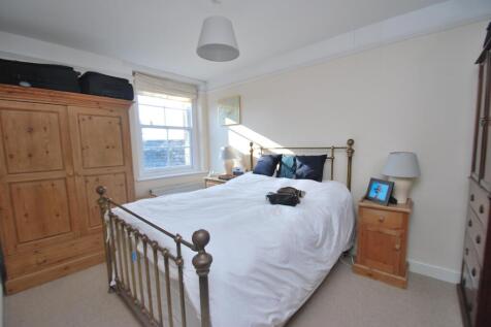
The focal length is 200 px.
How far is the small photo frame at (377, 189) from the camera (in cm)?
204.5
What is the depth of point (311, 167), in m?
2.394
